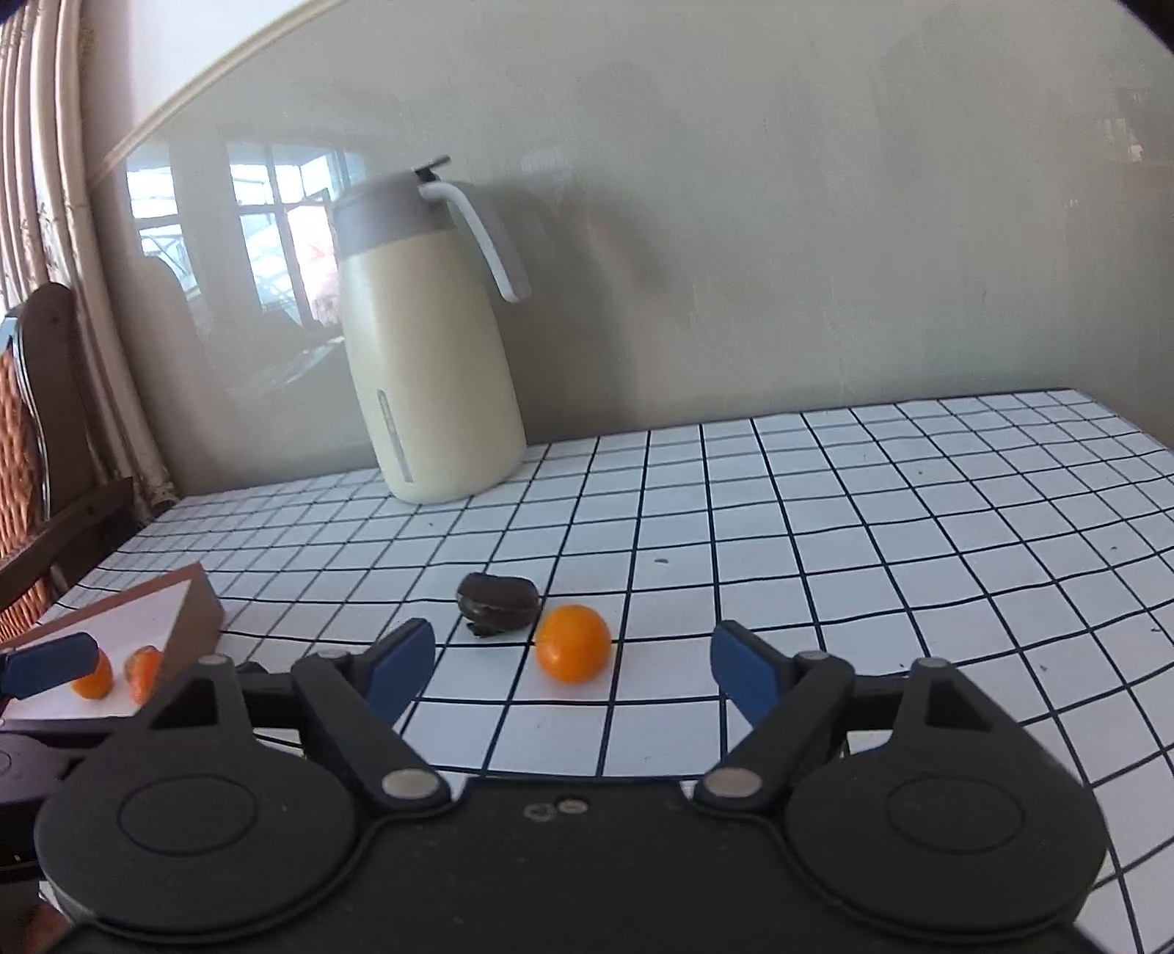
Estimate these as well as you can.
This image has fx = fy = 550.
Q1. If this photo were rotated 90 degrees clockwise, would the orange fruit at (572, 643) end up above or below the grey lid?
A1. below

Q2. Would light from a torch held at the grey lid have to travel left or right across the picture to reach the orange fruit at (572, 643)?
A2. right

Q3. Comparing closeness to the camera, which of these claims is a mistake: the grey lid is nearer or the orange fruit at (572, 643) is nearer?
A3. the grey lid is nearer

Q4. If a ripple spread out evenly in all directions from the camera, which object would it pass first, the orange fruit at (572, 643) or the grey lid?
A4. the orange fruit

